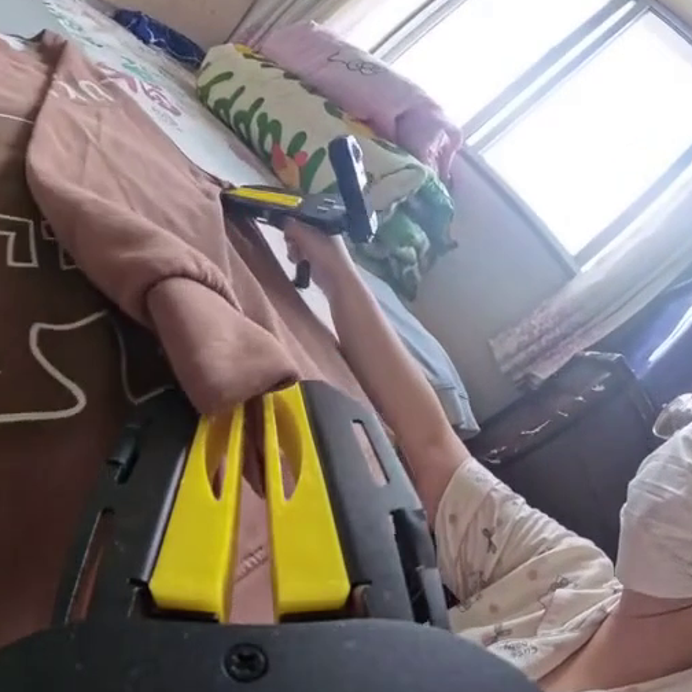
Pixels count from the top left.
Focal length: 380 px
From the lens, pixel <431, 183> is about 137 centimeters away.
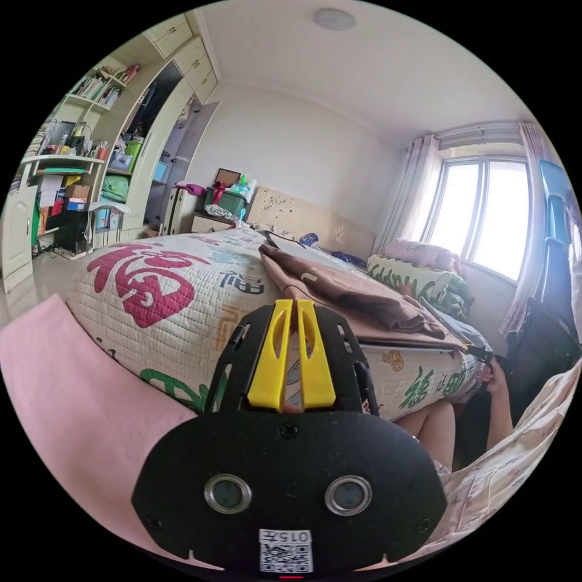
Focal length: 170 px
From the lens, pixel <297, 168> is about 289 centimeters away.
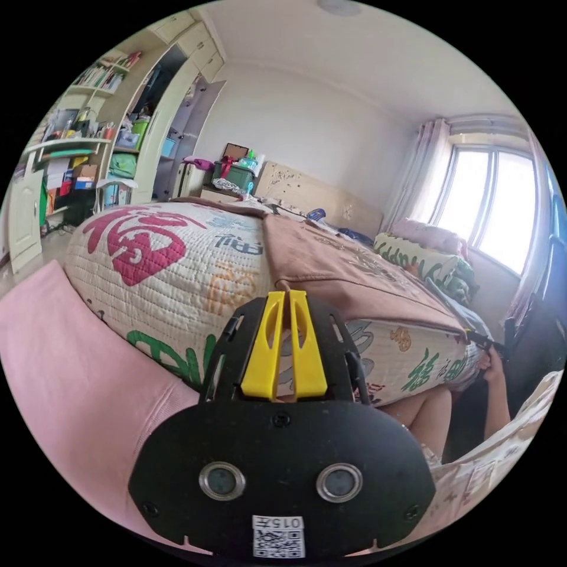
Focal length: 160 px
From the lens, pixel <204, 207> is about 59 centimeters away.
